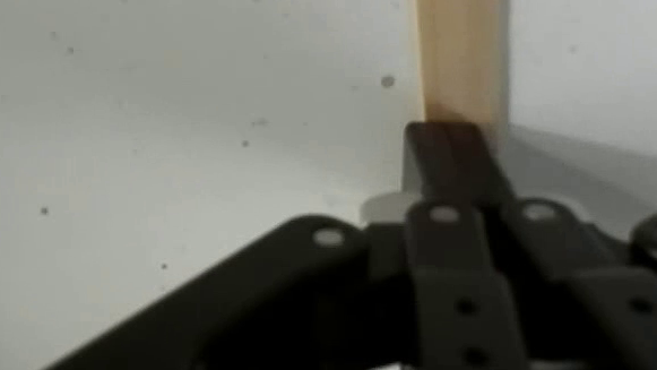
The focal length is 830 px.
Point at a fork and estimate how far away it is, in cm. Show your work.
Position in the image: (459, 10)
Opposite edges: (414, 26), (508, 26)
Size in the image = 508 - 414 = 94 px
Real size ~ 1.9 cm
Distance from the camera = focal length * real size / size in the image = 830 * 1.9 / 94 = 16.8 cm
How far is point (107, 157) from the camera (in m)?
0.169
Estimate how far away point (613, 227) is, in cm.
17.8
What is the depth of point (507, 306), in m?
0.098
